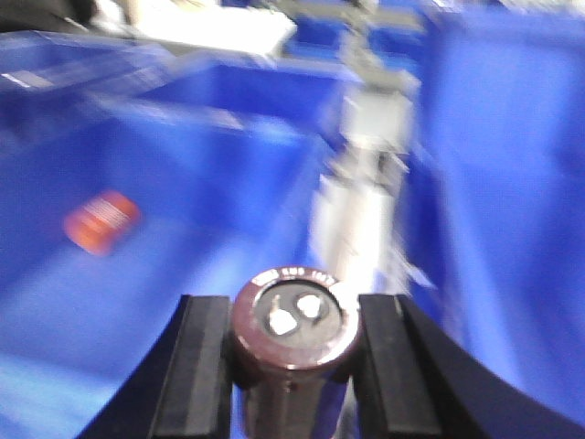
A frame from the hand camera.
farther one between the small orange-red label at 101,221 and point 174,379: small orange-red label at 101,221
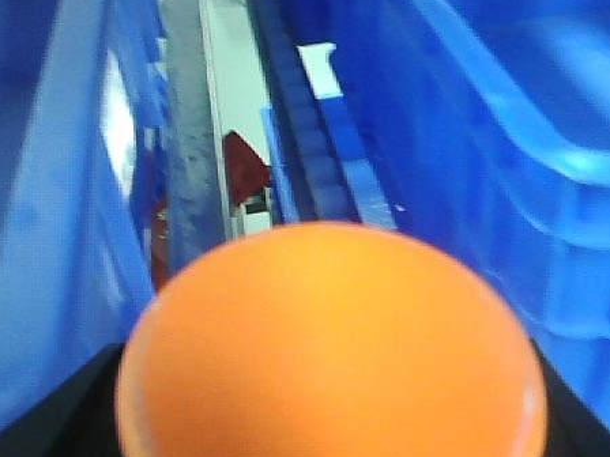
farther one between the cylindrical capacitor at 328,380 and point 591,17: point 591,17
